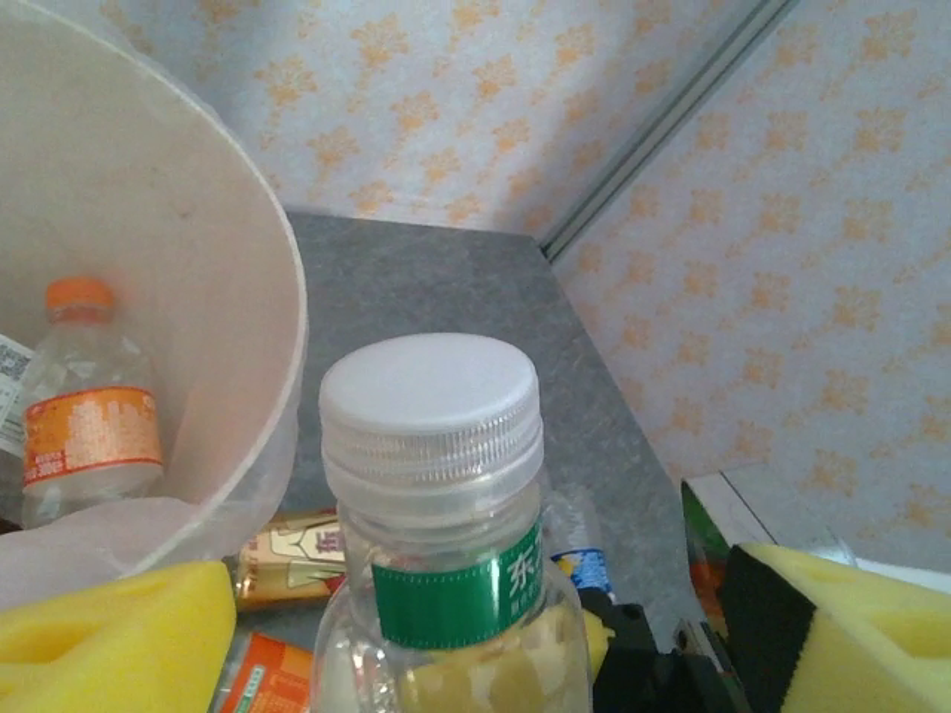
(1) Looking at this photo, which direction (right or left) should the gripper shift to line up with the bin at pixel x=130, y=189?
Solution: left
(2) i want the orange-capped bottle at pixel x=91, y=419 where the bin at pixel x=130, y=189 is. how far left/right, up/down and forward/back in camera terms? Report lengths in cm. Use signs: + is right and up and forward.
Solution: +2.1, +11.1, -0.3
